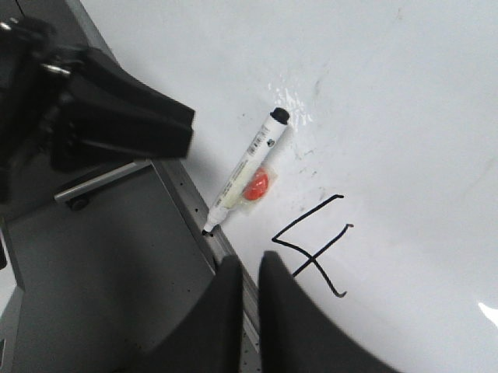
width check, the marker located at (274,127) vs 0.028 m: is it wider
No.
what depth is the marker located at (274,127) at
Approximately 27.8 cm.
